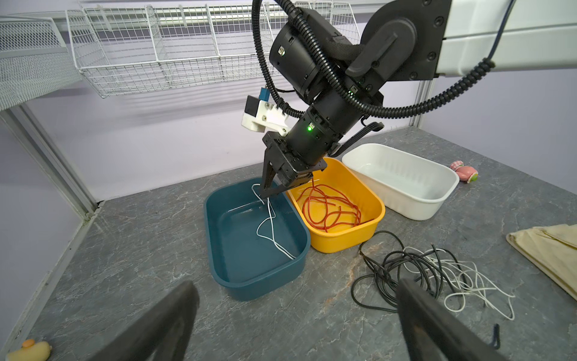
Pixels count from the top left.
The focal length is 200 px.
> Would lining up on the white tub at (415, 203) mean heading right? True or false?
True.
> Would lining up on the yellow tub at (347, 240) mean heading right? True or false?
True.
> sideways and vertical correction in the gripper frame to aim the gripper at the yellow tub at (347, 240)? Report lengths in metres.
Right: 0.103 m, down: 0.173 m.
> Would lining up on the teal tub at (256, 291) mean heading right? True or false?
False.
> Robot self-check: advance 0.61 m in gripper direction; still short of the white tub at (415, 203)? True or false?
False.
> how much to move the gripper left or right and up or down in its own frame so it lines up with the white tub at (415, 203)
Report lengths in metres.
Right: 0.254 m, down: 0.140 m.
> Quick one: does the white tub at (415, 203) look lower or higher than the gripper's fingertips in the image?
Higher.
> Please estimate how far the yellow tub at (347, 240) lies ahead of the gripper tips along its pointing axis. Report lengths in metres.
~0.219 m.
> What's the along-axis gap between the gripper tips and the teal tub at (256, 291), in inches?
~5.6 in.
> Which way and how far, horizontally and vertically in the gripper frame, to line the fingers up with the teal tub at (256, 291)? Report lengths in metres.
Left: 0.052 m, down: 0.194 m.
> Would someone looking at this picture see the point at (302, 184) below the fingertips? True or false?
False.
